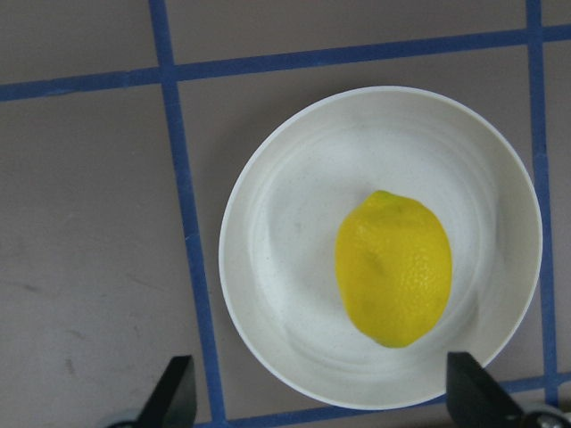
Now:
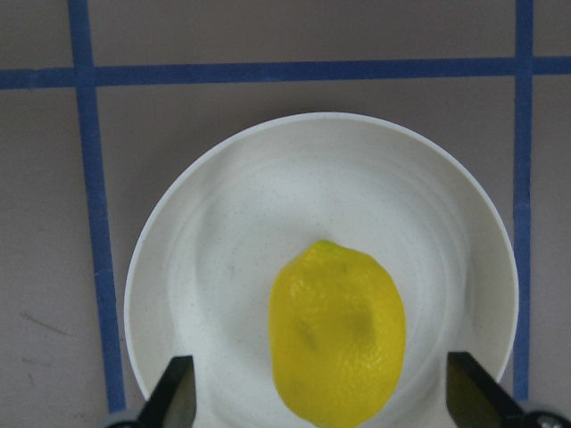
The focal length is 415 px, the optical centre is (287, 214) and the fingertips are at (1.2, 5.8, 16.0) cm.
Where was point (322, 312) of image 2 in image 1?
[385, 243]
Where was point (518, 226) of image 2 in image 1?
[538, 173]
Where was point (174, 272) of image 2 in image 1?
[252, 232]
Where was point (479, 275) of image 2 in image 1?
[507, 216]
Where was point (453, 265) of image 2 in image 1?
[484, 210]
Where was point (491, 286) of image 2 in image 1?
[518, 225]
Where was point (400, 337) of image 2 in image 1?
[448, 261]
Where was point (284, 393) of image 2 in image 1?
[355, 316]
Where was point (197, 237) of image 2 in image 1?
[269, 201]
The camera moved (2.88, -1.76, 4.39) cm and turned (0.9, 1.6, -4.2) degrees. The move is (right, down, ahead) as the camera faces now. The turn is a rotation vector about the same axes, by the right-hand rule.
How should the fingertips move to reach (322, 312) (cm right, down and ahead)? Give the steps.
Match in image 1: (385, 243)
Lens distortion: small
With the camera's turn undone = (385, 243) rotated by (-0.9, -1.6, 4.2) degrees = (370, 256)
Disparity in y = 256 − 312 = -56 px
Pixels from centre = 256 − 214 = 42 px
Depth = (focal length × move down − pixels from centre × move ahead) / disparity = (415 × (-1.76) − 42 × 4.39) / (-56) = (-730.4 − 184.38) / (-56) = -914.78 / (-56) = 16.3 cm
Right of the camera = (x − centre x) × depth / focal length = (322 − 287) × 16.3 / 415 = 1.4 cm
Down from the camera = (y − centre y) × depth / focal length = (312 − 214) × 16.3 / 415 = 3.8 cm
Offset = (right, down, depth) − fingertips = (1.4, 3.8, 16.3) − (1.2, 5.8, 16.0) = (0.2, -2.0, 0.3) cm
Between the fingers? no
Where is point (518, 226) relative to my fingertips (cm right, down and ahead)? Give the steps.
Match in image 1: (538, 173)
Lens distortion: small
With the camera's turn undone = (538, 173) rotated by (-0.9, -1.6, 4.2) degrees = (524, 198)
Disparity in y = 198 − 226 = -28 px
Pixels from centre = 198 − 214 = -16 px
Depth = (focal length × move down − pixels from centre × move ahead) / disparity = (415 × (-1.76) − (-16) × 4.39) / (-28) = (-730.4 − (-70.24)) / (-28) = -660.16 / (-28) = 23.6 cm
Right of the camera = (x − centre x) × depth / focal length = (518 − 287) × 23.6 / 415 = 13.1 cm
Down from the camera = (y − centre y) × depth / focal length = (226 − 214) × 23.6 / 415 = 0.7 cm
Offset = (right, down, depth) − fingertips = (13.1, 0.7, 23.6) − (1.2, 5.8, 16.0) = (11.9, -5.1, 7.6) cm
Between the fingers? no
